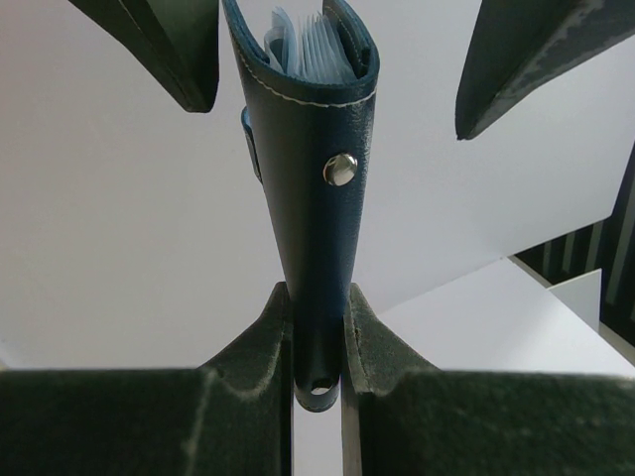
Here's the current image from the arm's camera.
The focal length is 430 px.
- the surface at 487,318 / the surface at 134,335 distance (millimetres): 646
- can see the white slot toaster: no
- the surface at 181,446 depth from viewpoint (millimetres): 34
